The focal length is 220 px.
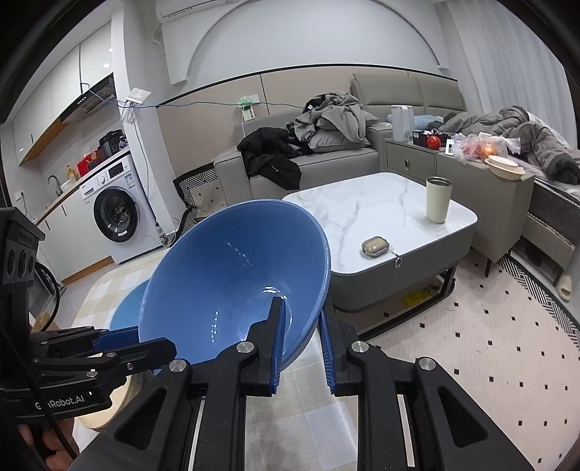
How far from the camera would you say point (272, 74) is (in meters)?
1.807

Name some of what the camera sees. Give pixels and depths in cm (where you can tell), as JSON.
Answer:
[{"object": "marble coffee table", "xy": [380, 203], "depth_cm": 86.8}, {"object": "washing machine", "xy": [115, 217], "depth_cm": 160.9}, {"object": "smaller blue bowl", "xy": [125, 311]}, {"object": "grey sofa", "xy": [326, 163], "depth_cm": 164.1}, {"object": "cream tumbler", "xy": [437, 199], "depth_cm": 63.5}, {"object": "cream plate", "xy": [116, 405]}]

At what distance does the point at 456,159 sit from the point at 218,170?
4.958 ft

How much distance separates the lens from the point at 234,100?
1.869 meters

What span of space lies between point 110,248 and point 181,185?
3.480 feet

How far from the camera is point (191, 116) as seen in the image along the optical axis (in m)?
1.825

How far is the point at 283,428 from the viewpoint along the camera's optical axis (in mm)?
220

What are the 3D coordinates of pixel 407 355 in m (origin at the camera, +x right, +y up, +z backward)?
(0.407, -0.405, -0.709)

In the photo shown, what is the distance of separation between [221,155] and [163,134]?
95.7 cm

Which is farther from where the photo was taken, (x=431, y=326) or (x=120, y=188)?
(x=120, y=188)

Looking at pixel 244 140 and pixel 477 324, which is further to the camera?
pixel 244 140

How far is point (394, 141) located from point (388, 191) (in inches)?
24.29

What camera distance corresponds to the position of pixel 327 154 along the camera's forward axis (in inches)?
68.64

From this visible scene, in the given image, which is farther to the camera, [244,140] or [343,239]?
[244,140]

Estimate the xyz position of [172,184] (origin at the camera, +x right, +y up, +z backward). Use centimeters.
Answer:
(-132.8, 67.2, -195.3)

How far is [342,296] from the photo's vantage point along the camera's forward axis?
640mm

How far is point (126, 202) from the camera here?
146.4 centimetres

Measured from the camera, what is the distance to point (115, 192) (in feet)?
4.514
